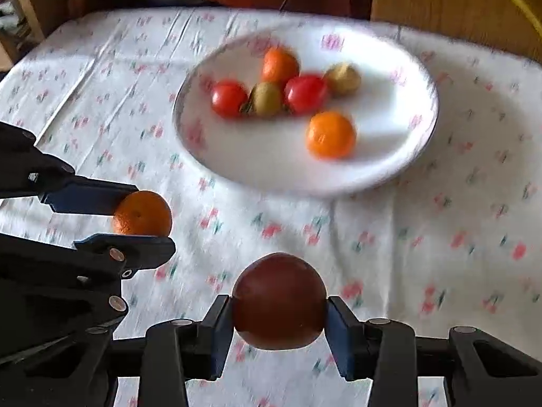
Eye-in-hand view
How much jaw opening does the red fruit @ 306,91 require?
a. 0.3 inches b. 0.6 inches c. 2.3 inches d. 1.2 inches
d
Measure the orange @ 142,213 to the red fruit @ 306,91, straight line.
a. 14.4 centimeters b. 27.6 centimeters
a
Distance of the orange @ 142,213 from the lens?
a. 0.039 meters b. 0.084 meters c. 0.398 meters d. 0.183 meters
d
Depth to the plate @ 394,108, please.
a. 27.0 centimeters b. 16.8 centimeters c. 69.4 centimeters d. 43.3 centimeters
a
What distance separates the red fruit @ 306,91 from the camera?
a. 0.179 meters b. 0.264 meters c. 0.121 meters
b
